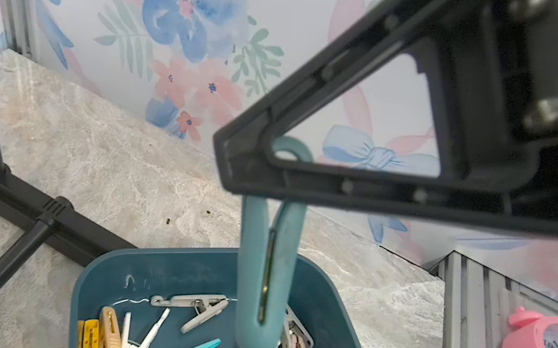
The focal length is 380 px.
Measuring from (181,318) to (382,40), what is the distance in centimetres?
32.5

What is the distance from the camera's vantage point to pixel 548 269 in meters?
0.587

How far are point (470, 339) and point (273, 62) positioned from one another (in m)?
0.393

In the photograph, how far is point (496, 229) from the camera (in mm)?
99

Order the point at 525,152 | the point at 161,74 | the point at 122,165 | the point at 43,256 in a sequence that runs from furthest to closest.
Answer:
1. the point at 161,74
2. the point at 122,165
3. the point at 43,256
4. the point at 525,152

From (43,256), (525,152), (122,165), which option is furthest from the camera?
(122,165)

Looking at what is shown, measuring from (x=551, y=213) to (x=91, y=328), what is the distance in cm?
31.4

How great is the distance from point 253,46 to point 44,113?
29.3cm

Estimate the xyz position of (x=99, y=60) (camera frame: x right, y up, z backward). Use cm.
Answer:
(-28.5, 17.2, -58.6)

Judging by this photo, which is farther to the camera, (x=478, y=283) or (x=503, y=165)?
(x=478, y=283)

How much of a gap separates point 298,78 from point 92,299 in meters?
0.289

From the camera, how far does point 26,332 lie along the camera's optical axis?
0.938 ft

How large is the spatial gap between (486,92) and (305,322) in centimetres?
33.9

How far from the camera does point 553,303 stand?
1.981ft

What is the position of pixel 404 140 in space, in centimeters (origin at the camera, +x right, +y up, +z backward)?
(14.3, 3.2, -54.0)

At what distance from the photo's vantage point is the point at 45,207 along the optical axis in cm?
33.8

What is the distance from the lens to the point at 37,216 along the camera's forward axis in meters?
0.337

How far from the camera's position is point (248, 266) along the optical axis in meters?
0.107

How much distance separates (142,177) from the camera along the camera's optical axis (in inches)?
18.55

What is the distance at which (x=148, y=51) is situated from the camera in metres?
0.560

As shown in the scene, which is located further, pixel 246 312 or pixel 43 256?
pixel 43 256

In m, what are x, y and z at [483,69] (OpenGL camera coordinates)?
(0.042, 0.020, -0.103)

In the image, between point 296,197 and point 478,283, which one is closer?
point 296,197
